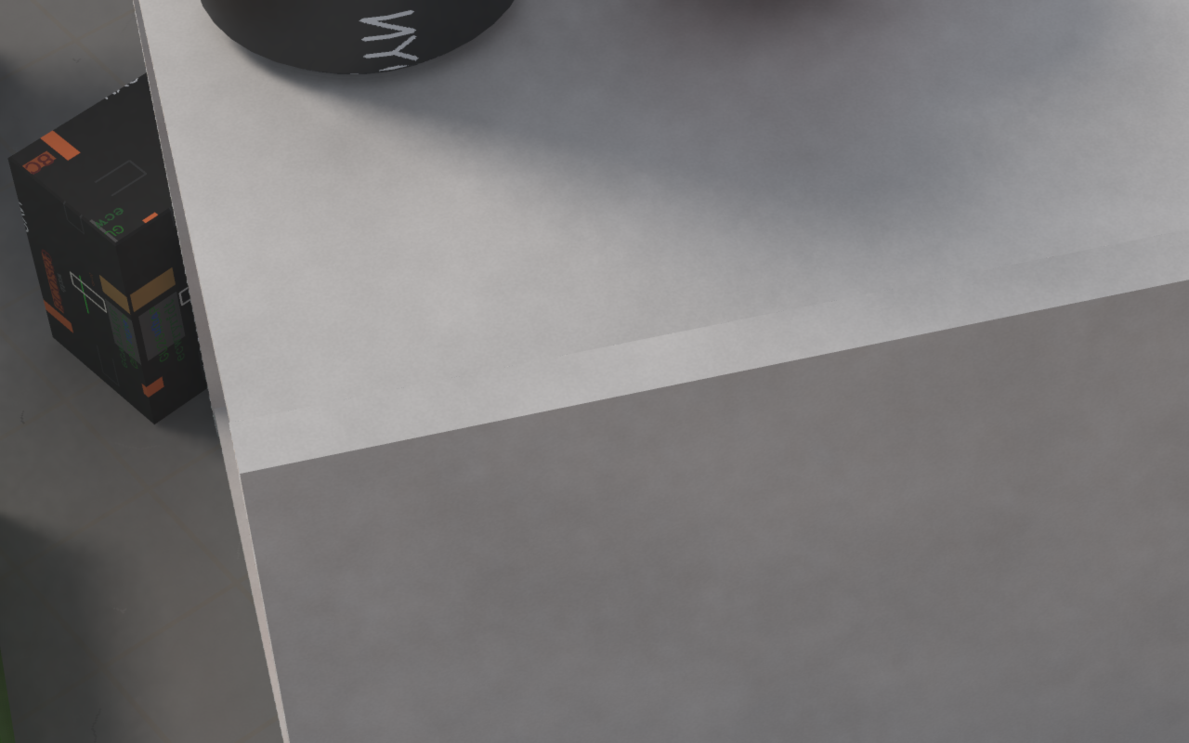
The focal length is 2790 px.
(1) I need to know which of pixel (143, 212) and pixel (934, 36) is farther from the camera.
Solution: Looks like pixel (143, 212).
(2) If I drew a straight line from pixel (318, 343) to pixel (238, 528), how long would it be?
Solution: Around 33.9 cm.
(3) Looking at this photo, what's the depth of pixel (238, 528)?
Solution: Maybe 97.7 cm.
